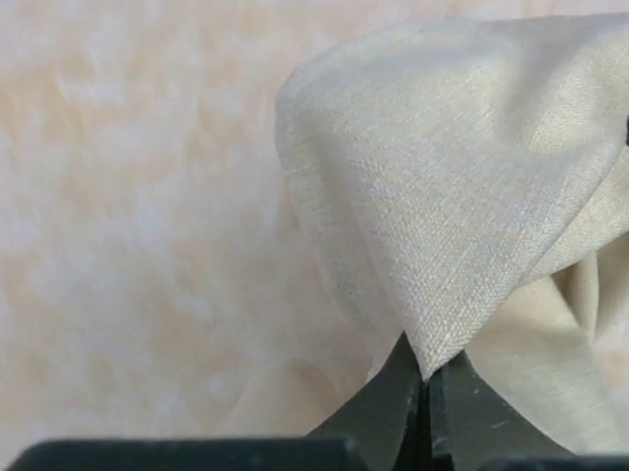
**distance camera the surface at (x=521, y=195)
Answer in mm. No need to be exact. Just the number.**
156

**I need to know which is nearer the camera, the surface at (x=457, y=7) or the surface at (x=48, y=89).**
surface at (x=48, y=89)

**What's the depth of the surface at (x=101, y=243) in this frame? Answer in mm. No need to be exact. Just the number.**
439

